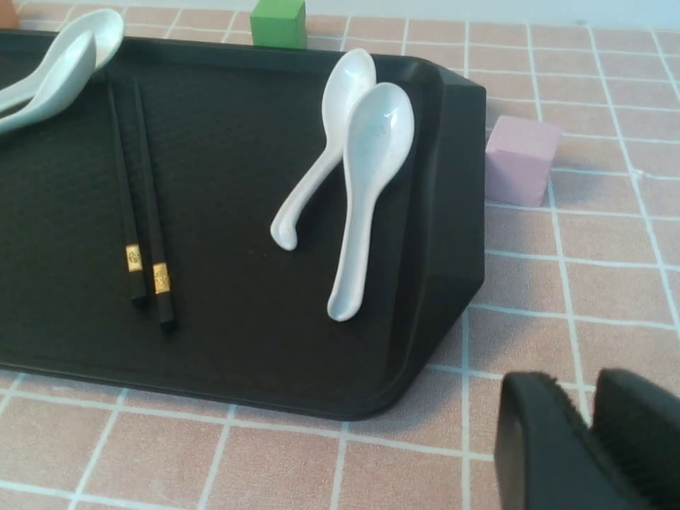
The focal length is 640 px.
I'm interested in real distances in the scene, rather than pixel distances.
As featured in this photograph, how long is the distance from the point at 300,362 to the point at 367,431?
0.05 m

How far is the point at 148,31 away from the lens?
0.57 meters

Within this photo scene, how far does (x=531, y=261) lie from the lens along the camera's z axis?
1.186 feet

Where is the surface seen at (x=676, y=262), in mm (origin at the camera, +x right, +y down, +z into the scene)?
(184, 4, 366)

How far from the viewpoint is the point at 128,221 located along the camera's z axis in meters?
0.37

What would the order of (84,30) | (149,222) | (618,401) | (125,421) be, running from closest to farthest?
1. (618,401)
2. (125,421)
3. (149,222)
4. (84,30)

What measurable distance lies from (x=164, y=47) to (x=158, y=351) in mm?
291

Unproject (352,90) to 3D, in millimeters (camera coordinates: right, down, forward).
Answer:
(8, -111, 434)

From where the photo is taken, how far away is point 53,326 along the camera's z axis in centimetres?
31.4

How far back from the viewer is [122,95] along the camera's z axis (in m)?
0.47

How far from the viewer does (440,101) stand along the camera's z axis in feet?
1.38

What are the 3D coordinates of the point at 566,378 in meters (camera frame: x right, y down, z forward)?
(0.104, 0.057, 0.305)

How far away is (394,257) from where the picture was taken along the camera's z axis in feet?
1.18

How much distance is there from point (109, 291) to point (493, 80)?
339mm

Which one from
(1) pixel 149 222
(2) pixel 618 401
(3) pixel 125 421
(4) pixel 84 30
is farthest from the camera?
(4) pixel 84 30

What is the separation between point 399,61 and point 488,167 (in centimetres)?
13.0

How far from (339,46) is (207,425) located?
37.6cm

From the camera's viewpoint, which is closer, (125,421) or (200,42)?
(125,421)

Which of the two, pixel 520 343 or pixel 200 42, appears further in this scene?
pixel 200 42

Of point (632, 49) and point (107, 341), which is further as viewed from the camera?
point (632, 49)

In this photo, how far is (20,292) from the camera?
1.079ft

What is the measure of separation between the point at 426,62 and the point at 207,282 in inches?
9.38

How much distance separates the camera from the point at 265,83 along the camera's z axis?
19.21 inches
